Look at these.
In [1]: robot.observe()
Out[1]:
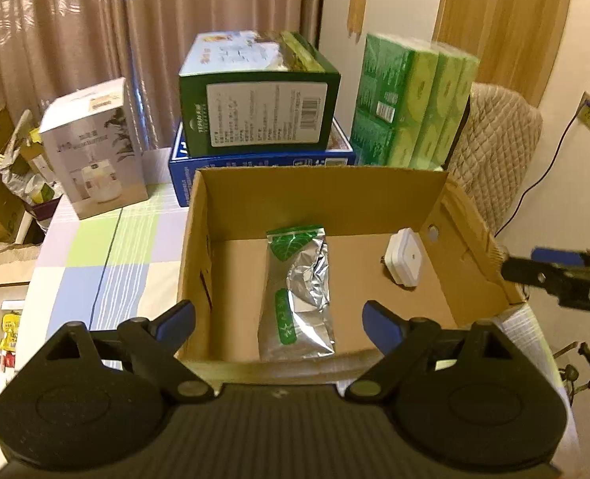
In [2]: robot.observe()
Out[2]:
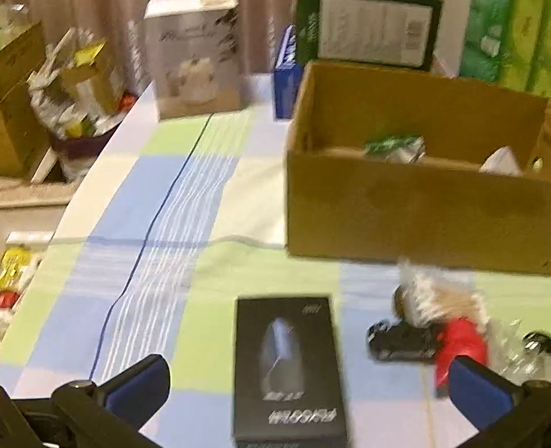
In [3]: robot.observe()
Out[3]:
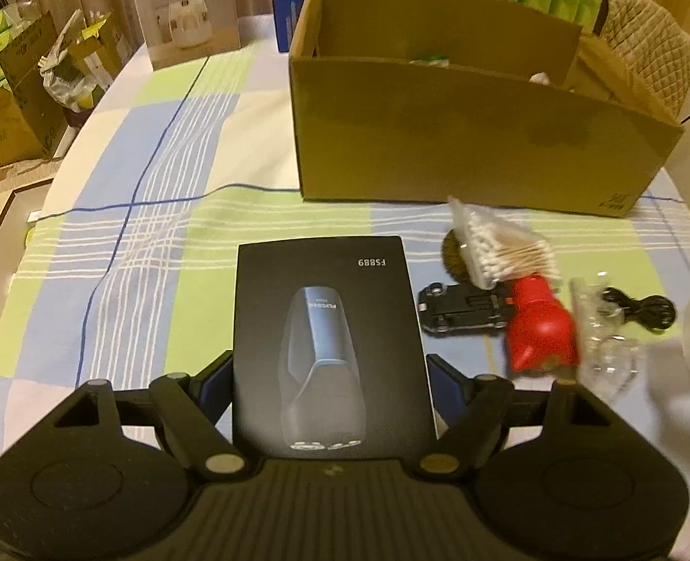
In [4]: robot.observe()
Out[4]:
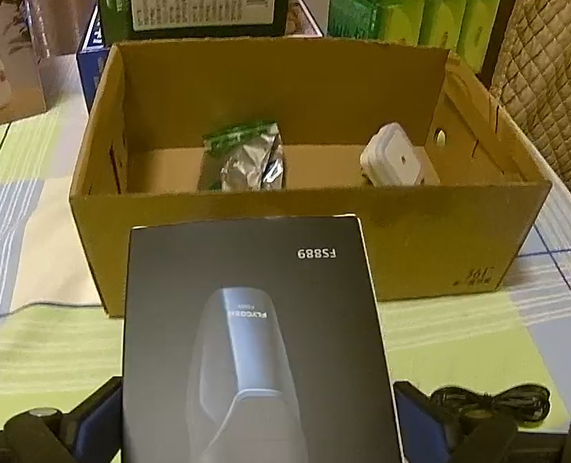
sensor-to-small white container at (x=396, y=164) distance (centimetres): 47.6
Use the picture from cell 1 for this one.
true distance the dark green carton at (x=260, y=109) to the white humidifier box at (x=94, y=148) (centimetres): 24.3
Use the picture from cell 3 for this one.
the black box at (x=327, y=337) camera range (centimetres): 13.8
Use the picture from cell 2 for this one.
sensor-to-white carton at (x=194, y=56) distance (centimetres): 59.2
